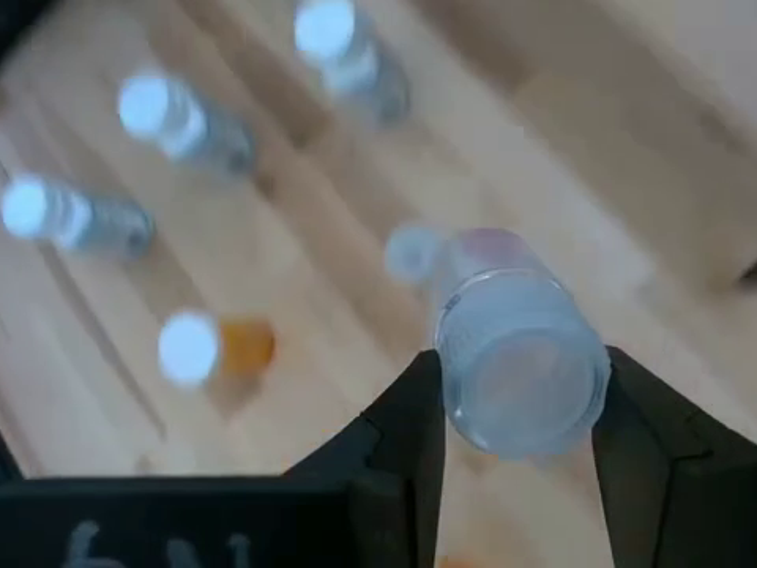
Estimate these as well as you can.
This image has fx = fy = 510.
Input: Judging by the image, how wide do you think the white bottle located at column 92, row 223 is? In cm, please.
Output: 4.1
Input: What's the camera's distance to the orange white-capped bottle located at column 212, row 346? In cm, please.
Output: 32.0
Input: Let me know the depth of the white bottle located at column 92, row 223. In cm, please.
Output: 36.7
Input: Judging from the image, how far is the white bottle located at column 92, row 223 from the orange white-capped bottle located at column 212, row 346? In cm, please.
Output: 14.6
